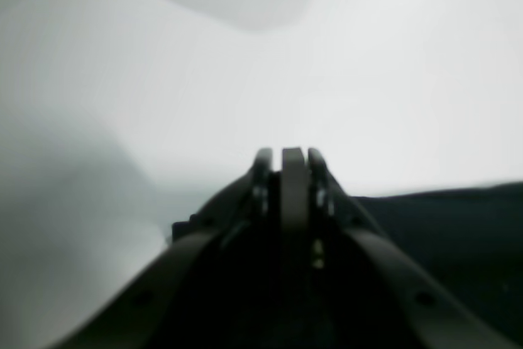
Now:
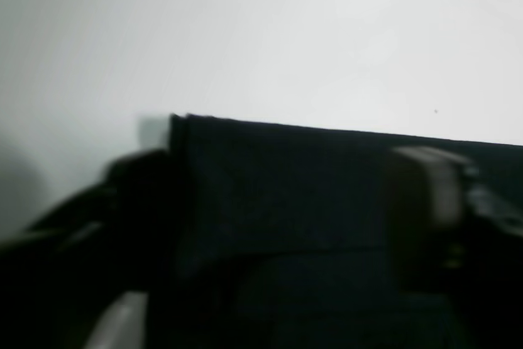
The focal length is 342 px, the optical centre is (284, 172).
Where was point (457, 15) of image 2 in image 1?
[504, 111]
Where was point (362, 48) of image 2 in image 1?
[398, 157]
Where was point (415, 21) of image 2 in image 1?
[457, 122]
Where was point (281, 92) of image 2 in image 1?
hidden
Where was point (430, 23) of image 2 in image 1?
[474, 123]
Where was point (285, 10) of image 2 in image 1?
[311, 117]
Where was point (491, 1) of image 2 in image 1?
out of view
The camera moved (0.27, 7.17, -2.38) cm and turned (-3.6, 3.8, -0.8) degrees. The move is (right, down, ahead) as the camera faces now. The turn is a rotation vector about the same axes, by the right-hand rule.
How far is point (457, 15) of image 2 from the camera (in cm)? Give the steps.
Match in image 1: (504, 111)
Lens distortion: small
Without the rotation = (504, 111) rotated by (3.6, -3.8, 0.8) degrees = (477, 94)
Parallax in y = 94 − 15 = 79 px
Pixels from centre = 94 − 172 = -78 px
Depth = (focal length × move down − pixels from centre × move ahead) ÷ parallax = (342 × 7.17 − (-78) × (-2.38)) ÷ 79 = (2452.14 − 185.64) ÷ 79 = 2266.5 ÷ 79 = 28.7 cm
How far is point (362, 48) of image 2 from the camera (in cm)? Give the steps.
Match in image 1: (398, 157)
Lens distortion: small
Without the rotation = (398, 157) rotated by (3.6, -3.8, 0.8) degrees = (374, 137)
Parallax in y = 137 − 48 = 89 px
Pixels from centre = 137 − 172 = -35 px
Depth = (focal length × move down − pixels from centre × move ahead) ÷ parallax = (342 × 7.17 − (-35) × (-2.38)) ÷ 89 = (2452.14 − 83.3) ÷ 89 = 2368.84 ÷ 89 = 26.6 cm
